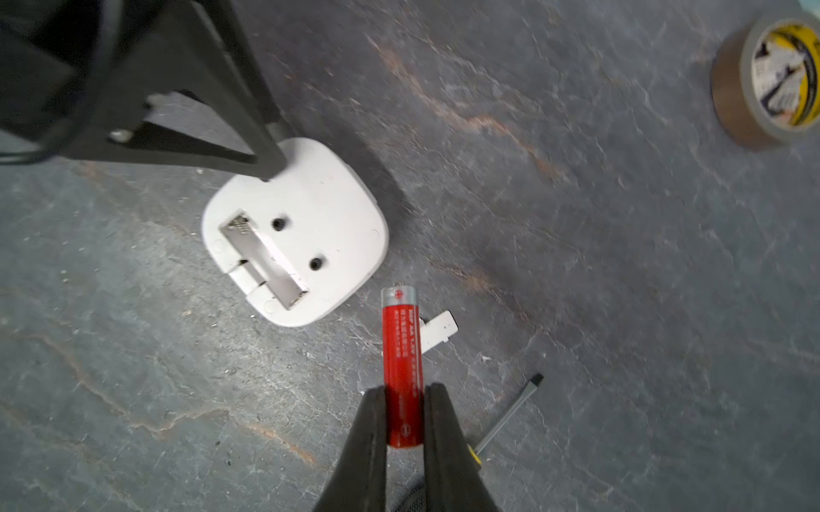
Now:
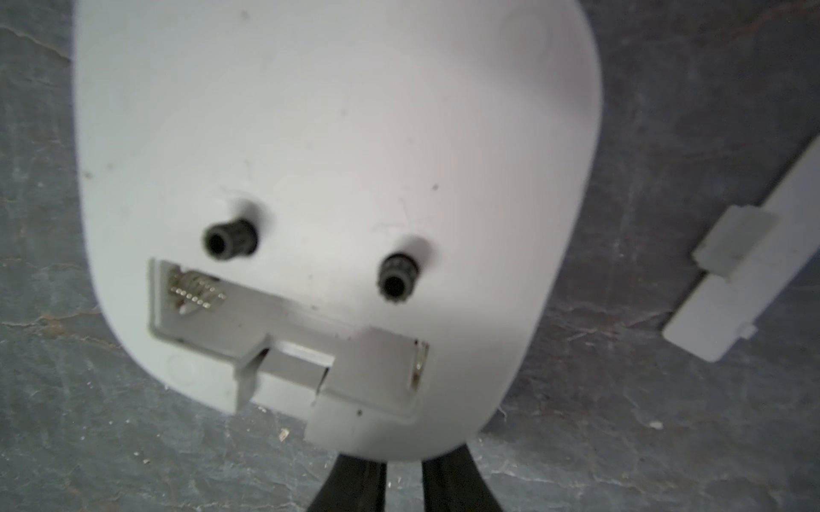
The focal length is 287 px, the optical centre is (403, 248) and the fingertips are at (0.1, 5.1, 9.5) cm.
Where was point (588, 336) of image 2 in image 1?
[358, 339]
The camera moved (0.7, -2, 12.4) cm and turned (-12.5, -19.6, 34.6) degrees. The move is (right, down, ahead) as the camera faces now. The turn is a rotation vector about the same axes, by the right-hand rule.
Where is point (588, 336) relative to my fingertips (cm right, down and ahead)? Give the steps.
Same point in image 1: (358, 339)
Lens distortion: small
With the camera's turn undone = (358, 339) rotated by (12.5, 19.6, -34.6) degrees = (492, 259)
Disparity in x = 492 - 588 = -96 px
Pixels from centre = 492 - 403 = 89 px
Depth = (focal length * move right - pixels from centre * move ahead) / disparity = (287 * 0.7 - 89 * 12.4) / (-96) = (200.9 - 1103.6) / (-96) = -902.7 / (-96) = 9.4 cm
Right of the camera: about 6.0 cm
Down from the camera: about 2.7 cm
From the fingertips = (right, down, depth) - fingertips = (6.0, 2.7, 9.4) - (0.1, 5.1, 9.5) = (5.9, -2.4, -0.1) cm
Between the fingers? no
